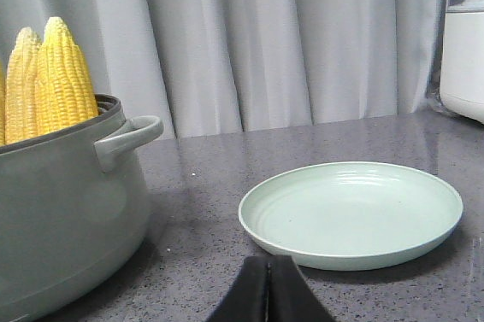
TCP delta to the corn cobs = Left by 17.9cm / up by 2.4cm / forward by 28.4cm
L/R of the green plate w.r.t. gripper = Right
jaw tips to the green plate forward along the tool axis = 27.4cm
